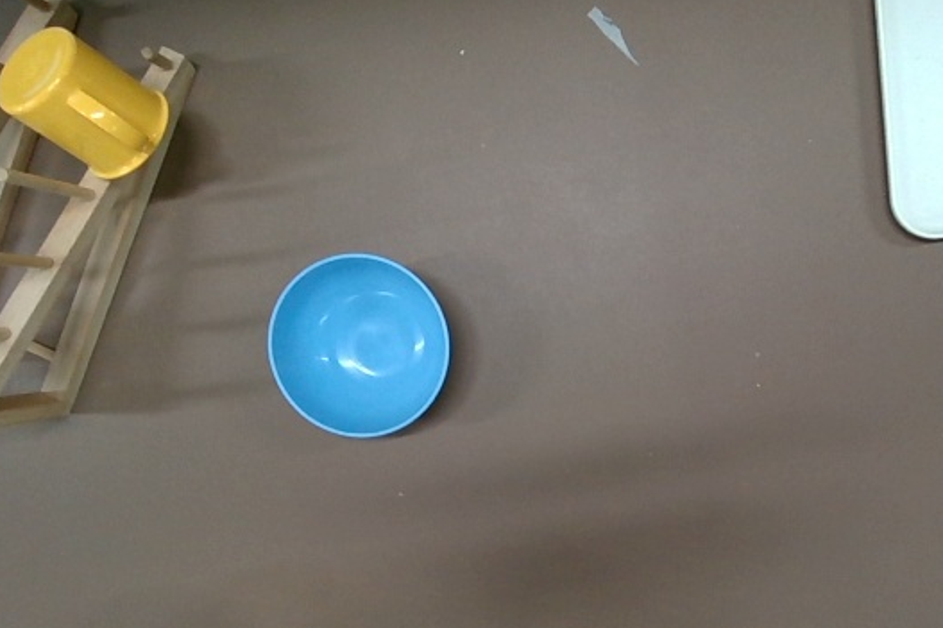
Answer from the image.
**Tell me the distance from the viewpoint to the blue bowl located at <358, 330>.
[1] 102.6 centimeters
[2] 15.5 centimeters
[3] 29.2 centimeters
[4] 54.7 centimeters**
4

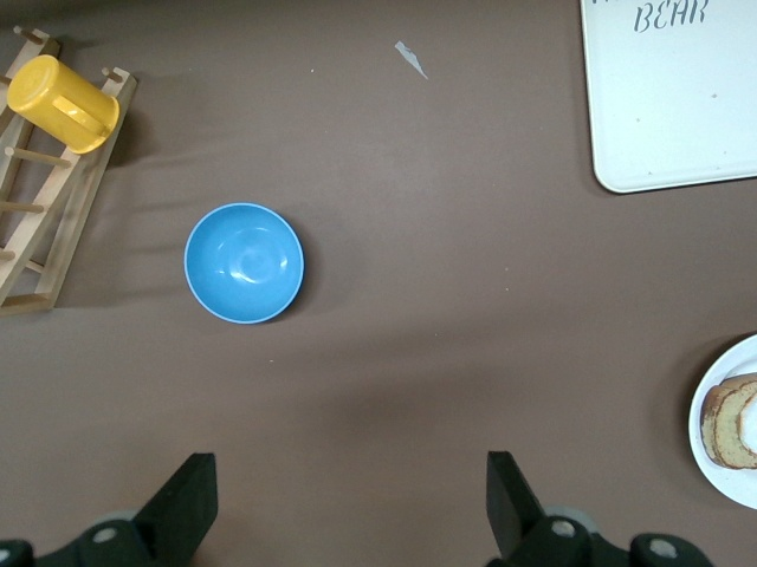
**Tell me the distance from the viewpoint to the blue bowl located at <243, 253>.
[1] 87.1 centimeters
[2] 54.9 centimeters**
2

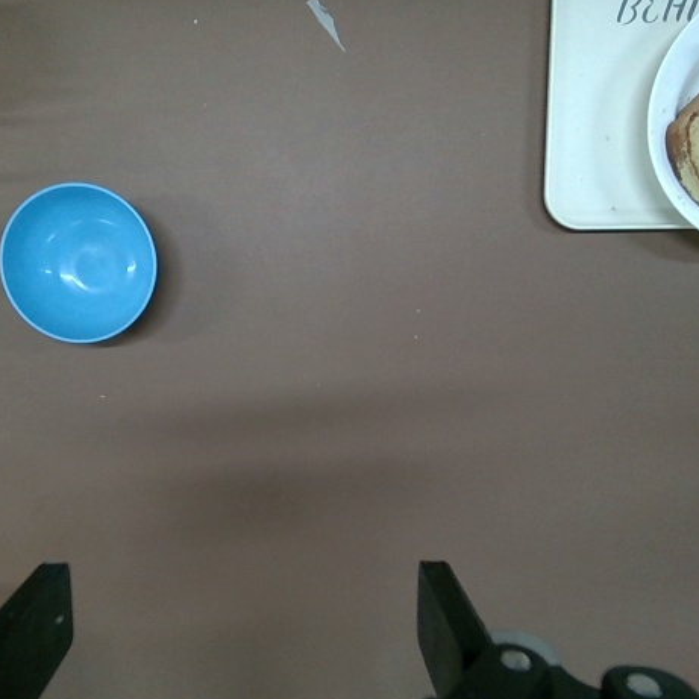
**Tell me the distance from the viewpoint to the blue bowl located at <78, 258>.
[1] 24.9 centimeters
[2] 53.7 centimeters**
2

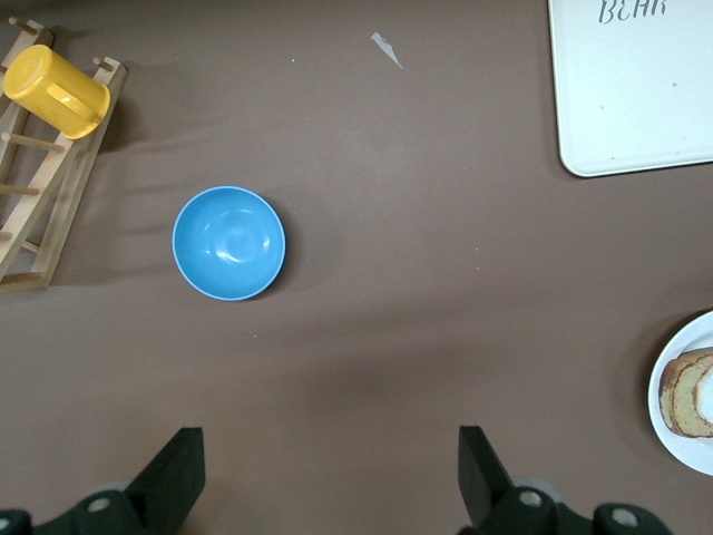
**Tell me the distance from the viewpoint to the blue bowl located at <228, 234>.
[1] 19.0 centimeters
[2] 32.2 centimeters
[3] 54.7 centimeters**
3

